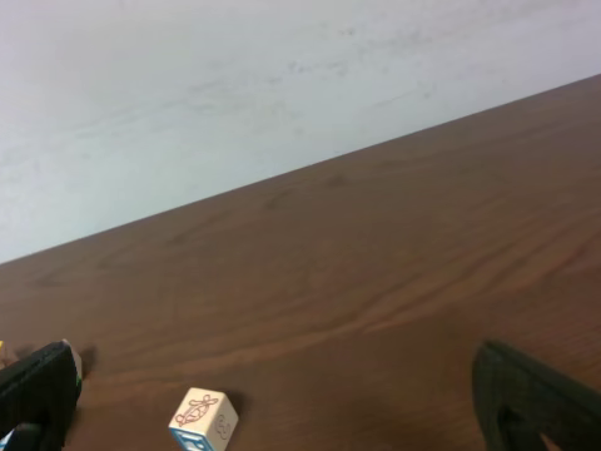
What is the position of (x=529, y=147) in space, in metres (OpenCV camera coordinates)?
(0.266, -0.091, 0.494)

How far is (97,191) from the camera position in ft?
2.02

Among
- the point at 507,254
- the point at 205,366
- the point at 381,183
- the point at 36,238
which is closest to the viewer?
the point at 205,366

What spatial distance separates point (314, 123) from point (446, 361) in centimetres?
41.6

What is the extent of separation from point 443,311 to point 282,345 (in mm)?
128

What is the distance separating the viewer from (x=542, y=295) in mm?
310

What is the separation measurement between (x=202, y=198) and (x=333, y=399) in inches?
17.23

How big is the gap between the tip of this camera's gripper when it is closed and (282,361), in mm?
233

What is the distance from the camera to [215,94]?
0.57 meters

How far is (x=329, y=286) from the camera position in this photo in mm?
376

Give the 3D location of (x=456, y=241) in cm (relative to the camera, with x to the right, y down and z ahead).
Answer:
(14.2, 1.4, 38.5)

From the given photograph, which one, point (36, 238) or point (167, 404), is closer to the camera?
point (167, 404)

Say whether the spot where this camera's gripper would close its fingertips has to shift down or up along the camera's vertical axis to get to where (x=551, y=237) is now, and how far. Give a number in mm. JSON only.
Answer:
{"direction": "up", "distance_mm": 24}

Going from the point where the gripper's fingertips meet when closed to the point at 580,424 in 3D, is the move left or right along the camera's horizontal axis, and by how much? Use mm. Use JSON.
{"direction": "right", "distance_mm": 52}

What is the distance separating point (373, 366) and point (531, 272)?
0.15m

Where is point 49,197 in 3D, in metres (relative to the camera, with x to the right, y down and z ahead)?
(-0.399, -0.045, 0.612)

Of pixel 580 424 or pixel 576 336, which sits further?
pixel 576 336

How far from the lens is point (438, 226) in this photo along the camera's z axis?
41.2 cm

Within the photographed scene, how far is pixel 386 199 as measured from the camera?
0.48m

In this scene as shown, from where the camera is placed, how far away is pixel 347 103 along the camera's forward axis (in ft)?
1.98

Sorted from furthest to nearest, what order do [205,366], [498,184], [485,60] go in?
[485,60] > [498,184] > [205,366]

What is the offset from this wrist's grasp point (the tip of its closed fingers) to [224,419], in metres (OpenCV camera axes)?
(-0.042, 0.093, 0.170)

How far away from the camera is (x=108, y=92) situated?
1.826 feet

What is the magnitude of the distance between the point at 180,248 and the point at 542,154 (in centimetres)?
43.6

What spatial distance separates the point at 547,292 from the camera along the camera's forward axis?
0.31m

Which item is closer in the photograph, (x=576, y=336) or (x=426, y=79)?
(x=576, y=336)

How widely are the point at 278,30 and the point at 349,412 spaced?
0.48 metres
